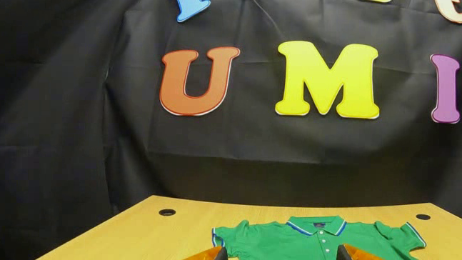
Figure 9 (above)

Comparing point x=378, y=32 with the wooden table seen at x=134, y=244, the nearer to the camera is the wooden table seen at x=134, y=244.
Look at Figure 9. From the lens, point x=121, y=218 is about 57.1 cm away.
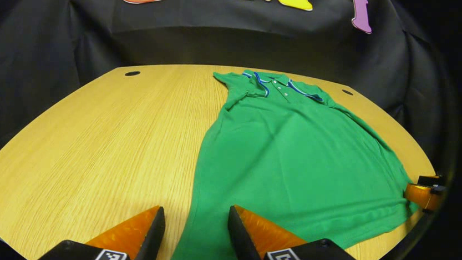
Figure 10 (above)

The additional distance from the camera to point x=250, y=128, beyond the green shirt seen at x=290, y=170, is 6.8 cm.
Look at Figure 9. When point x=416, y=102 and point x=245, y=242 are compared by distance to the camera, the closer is point x=245, y=242.
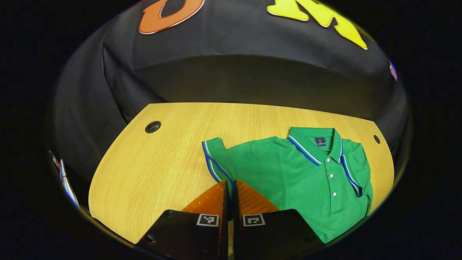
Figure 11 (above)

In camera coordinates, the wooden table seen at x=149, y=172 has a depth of 19.2 cm.
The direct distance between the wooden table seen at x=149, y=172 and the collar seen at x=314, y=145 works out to 35.1 cm.
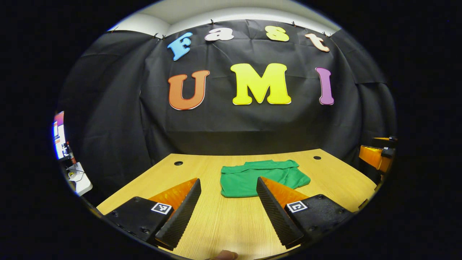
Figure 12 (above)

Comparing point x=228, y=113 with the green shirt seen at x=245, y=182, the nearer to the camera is the green shirt seen at x=245, y=182.
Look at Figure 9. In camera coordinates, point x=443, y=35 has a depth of 56.0 cm.
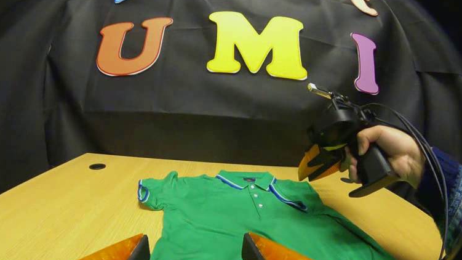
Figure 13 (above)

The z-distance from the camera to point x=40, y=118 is 51.6 cm.
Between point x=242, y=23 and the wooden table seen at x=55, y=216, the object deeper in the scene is point x=242, y=23.
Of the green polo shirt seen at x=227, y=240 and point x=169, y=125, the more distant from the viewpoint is point x=169, y=125.
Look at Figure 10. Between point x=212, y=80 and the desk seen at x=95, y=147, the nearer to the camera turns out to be the desk seen at x=95, y=147.
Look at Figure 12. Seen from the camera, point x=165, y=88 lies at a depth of 67.8 cm.
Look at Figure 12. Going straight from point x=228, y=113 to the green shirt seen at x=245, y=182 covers 42.9 cm.
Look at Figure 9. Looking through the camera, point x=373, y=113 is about 63.4 cm away.
